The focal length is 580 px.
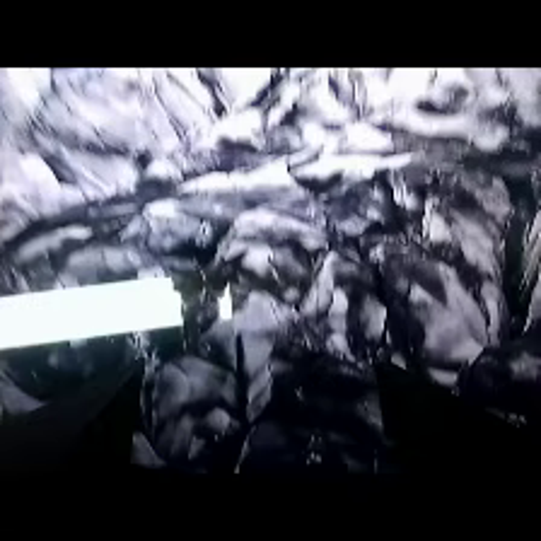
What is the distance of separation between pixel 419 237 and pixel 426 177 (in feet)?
0.143

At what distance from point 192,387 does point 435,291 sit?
0.192 metres

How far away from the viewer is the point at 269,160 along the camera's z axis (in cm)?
41.1

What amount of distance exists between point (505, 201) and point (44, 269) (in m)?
0.335

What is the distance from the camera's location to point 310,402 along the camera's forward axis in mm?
432

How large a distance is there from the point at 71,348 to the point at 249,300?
132 millimetres

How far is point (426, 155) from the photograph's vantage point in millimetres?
417

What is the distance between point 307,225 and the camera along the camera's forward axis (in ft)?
1.366

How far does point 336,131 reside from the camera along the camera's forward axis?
1.351 ft

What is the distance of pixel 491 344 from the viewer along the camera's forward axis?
1.419 ft

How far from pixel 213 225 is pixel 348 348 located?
13.4 cm

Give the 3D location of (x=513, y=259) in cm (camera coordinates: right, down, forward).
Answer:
(19.1, -1.5, 42.6)

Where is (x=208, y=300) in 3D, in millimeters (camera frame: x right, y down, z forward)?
(-32, 15, 418)

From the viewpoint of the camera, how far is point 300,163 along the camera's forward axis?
0.412 metres

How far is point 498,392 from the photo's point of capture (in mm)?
437

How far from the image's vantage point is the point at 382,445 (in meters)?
0.440

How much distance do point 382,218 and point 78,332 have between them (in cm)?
23.3

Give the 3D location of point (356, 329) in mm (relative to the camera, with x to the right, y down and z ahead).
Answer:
(76, 36, 427)
